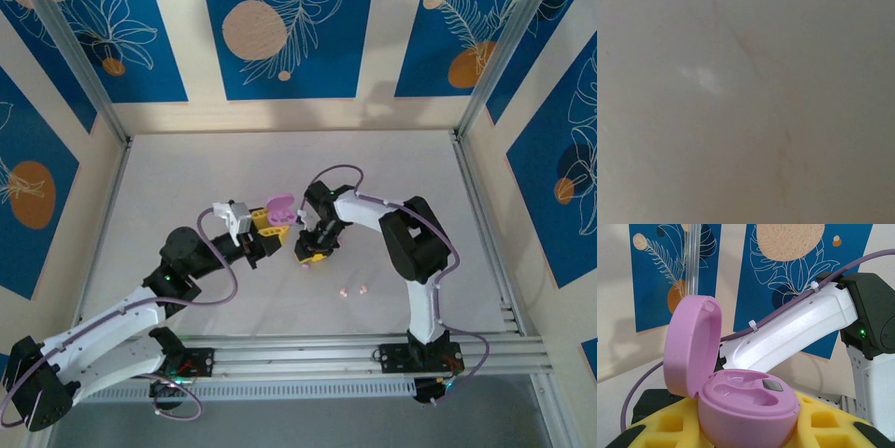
Prompt: Depth to the spot at (871, 143), please. Use mm. Roughly is fine.
Response: 67 mm.

Prompt: Is the spot at (728, 13) in excess of 50 mm from the lens? Write 1 for yes and 0 for no.
Response: 1

Prompt: Depth reading at the spot at (724, 21)? Use mm. Roughly is fine.
Response: Roughly 69 mm.

Prompt: From the spot at (803, 143), how far is the spot at (728, 13)? Use mm. Roughly is fine.
Response: Approximately 25 mm.

Prompt: What's the 3D distance the spot at (695, 57) to the spot at (871, 143)? Use mm. Roughly is fine.
Response: 33 mm or so.

Prompt: In this photo, does the spot at (695, 57) lie less than 130 mm from the point the shot was taken from? Write 1 for yes and 0 for no.
Response: 1

